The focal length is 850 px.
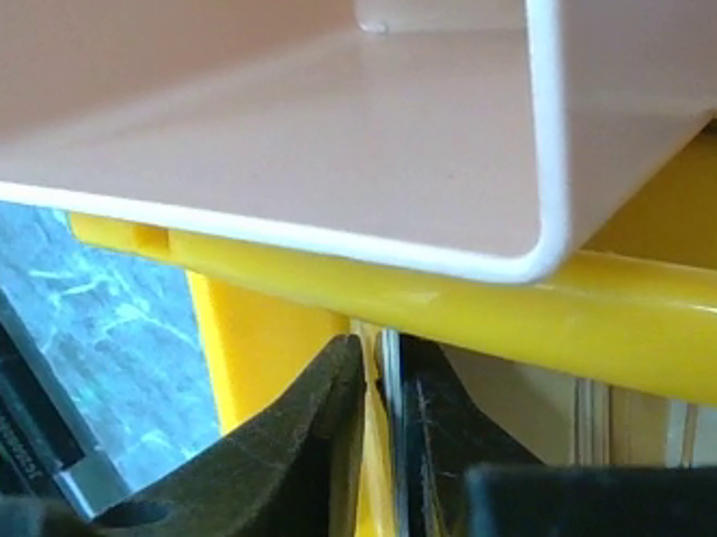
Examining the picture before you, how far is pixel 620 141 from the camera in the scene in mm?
63

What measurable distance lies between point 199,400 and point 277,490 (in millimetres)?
180

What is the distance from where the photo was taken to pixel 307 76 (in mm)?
133

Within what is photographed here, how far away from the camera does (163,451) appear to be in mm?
284

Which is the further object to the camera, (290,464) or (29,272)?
(29,272)

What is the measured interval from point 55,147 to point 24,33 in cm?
1.5

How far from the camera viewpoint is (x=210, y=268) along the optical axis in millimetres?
94

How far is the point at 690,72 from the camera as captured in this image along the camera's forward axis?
74 millimetres

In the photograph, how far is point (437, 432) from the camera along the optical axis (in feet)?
0.325

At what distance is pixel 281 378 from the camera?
0.139 meters

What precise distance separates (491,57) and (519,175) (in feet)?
0.182

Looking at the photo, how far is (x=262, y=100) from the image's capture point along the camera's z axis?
120 mm

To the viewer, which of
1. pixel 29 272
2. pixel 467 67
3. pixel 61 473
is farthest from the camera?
pixel 61 473

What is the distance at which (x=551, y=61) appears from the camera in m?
0.053

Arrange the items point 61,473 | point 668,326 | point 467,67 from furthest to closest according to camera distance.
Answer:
1. point 61,473
2. point 467,67
3. point 668,326

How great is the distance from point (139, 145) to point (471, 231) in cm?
5.6

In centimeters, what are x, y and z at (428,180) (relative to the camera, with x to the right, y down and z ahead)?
(0.7, -0.8, 7.8)

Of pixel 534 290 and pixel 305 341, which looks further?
pixel 305 341

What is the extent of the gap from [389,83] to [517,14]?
0.130 ft

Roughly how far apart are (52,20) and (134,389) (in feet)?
0.596

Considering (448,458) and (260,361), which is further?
(260,361)

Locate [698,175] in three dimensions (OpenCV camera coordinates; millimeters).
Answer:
(43, -12, 105)

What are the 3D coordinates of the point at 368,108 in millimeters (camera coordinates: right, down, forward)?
(1, -20, 107)
